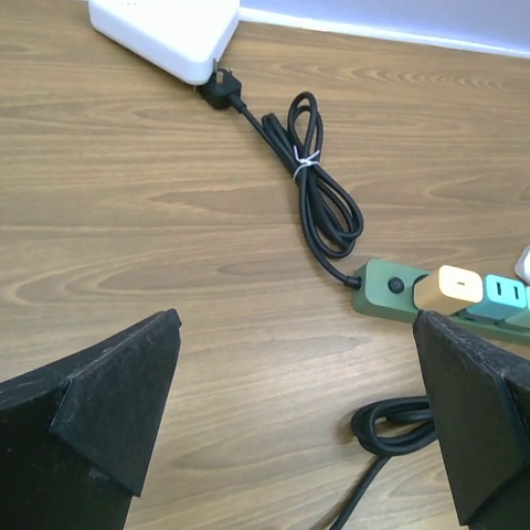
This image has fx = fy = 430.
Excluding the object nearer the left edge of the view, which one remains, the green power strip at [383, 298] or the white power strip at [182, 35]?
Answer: The green power strip
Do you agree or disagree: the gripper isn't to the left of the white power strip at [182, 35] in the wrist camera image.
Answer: Agree
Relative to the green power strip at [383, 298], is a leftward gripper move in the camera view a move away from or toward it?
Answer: Away from
